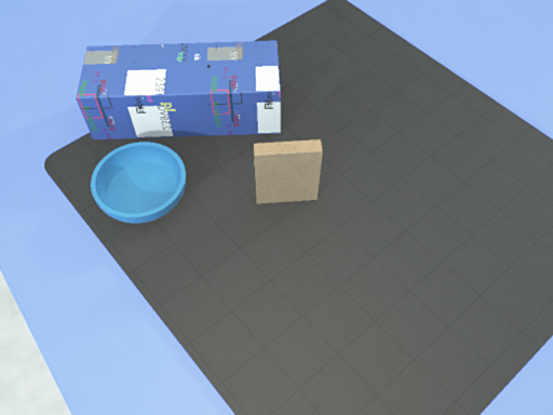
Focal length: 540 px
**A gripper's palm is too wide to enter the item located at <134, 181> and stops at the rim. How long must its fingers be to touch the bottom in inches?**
about 0.5in

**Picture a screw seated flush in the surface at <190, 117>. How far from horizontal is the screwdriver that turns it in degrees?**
about 0 deg

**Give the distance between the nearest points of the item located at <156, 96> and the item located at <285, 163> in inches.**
about 2.1in

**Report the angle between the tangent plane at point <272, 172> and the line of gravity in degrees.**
about 0 deg

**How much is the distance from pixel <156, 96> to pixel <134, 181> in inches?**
about 2.4in

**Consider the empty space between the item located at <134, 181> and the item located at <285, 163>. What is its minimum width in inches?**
about 1.8in

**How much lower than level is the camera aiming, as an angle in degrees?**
about 57 deg

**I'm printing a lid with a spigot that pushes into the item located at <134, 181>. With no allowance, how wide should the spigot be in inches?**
about 2.2in

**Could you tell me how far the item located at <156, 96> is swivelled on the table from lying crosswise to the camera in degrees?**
about 3 deg

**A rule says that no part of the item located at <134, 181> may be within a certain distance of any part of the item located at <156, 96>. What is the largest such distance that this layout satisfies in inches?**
about 0.7in

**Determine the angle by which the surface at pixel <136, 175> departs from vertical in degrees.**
about 90 deg

